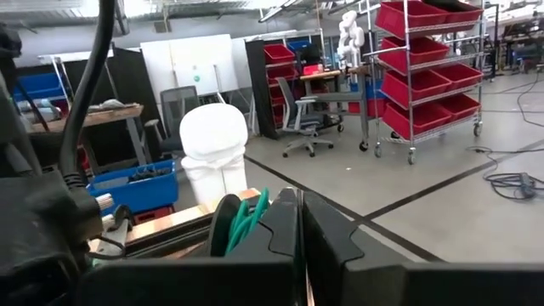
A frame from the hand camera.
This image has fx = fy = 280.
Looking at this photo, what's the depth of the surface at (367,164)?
Roughly 287.0 cm.
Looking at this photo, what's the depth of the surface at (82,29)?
Roughly 467.4 cm.
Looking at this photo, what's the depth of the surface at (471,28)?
Roughly 280.7 cm.
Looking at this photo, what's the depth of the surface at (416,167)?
Roughly 259.2 cm.
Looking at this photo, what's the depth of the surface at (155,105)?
Roughly 378.7 cm.
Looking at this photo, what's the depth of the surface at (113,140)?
Roughly 303.4 cm.
